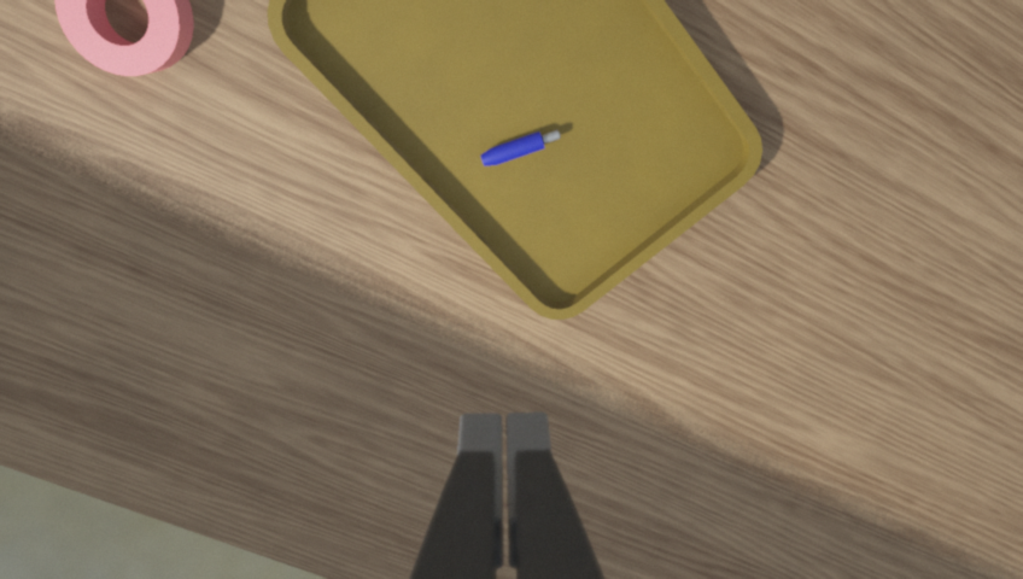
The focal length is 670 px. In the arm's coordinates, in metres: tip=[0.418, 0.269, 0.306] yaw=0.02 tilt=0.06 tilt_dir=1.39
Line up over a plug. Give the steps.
Plug: at (518, 147)
Spot straight below the gripper: (493, 136)
Offset right in the picture ~ 0.014 m
Offset up in the picture ~ -0.005 m
Picture right, in the arm's axes = (cos(yaw), sin(yaw)) = (cos(0.02), sin(0.02)) = (1.000, 0.020)
Picture up, in the arm's axes = (-sin(yaw), cos(yaw)) = (-0.020, 1.000)
Move = offset right * picture right + offset up * picture up = 0.014 * (1.000, 0.020) + (-0.005) * (-0.020, 1.000) = (0.014, -0.005) m
New position = tip + move = (0.418, 0.269) + (0.014, -0.005) = (0.432, 0.264) m
Length of the move = sqrt(0.014**2 + (-0.005)**2) = 0.015 m
Lined up before the move (within 0.02 m)? 0.015 < 0.02, so yes
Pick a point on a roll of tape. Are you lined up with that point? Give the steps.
Roll of tape: at (122, 52)
Spot straight below the gripper: (493, 136)
Offset right in the picture ~ -0.199 m
Offset up in the picture ~ 0.051 m
Picture right, in the arm's axes = (cos(yaw), sin(yaw)) = (cos(0.02), sin(0.02)) = (1.000, 0.020)
Picture up, in the arm's axes = (-sin(yaw), cos(yaw)) = (-0.020, 1.000)
Move = offset right * picture right + offset up * picture up = -0.199 * (1.000, 0.020) + 0.051 * (-0.020, 1.000) = (-0.200, 0.047) m
New position = tip + move = (0.418, 0.269) + (-0.200, 0.047) = (0.218, 0.316) m
Length of the move = sqrt((-0.200)**2 + 0.047**2) = 0.205 m
Lined up (within 0.02 m)? 0.205 >= 0.02, so no
